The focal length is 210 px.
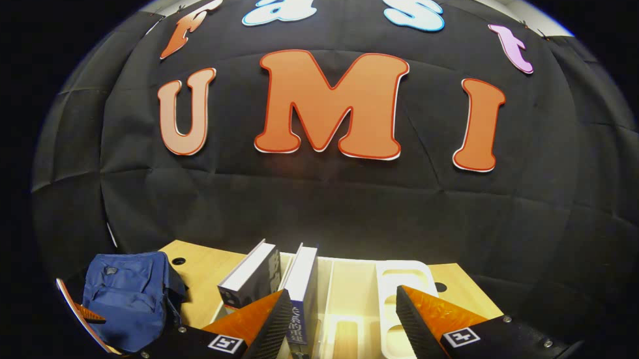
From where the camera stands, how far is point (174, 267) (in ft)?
1.652

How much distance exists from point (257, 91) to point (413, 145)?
405mm

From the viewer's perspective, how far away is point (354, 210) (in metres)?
0.519

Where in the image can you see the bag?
(126, 298)

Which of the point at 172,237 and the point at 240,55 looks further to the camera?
the point at 172,237

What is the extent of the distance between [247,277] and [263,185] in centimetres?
34.2

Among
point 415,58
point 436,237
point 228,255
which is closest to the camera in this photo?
point 415,58

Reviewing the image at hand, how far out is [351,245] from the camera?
55.6cm

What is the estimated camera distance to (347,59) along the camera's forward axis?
1.364ft

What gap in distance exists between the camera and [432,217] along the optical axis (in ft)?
1.604

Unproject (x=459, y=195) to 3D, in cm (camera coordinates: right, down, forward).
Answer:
(36.3, 3.8, 45.9)

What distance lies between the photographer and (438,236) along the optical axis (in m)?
0.502

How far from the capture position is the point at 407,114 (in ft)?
1.412

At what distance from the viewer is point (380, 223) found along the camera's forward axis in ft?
1.702

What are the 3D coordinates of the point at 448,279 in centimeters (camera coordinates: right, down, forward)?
(37.2, 32.2, 45.5)

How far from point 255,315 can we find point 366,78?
0.497 meters

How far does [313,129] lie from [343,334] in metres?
0.503
